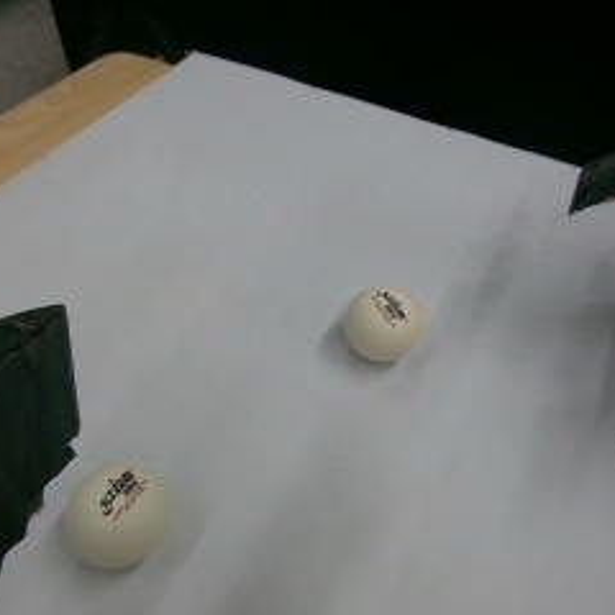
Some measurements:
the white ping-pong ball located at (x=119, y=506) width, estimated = 3.8 centimeters
